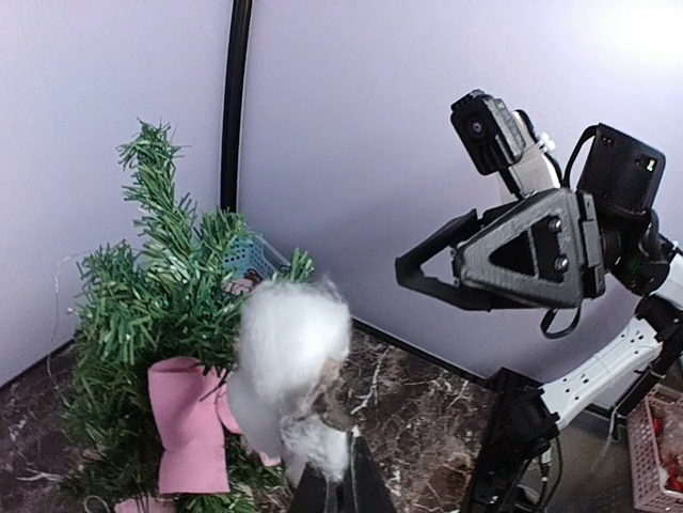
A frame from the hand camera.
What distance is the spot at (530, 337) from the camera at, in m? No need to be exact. It's about 0.63 m away.
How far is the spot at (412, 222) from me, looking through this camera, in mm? The camera is 667 mm from the spot at (412, 222).
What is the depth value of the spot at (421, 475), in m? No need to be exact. Somewhere near 0.47 m.
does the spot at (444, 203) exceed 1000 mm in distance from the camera no
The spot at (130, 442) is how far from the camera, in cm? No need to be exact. Its depth is about 15 cm.
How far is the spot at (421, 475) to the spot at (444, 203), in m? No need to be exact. Looks like 0.45 m.
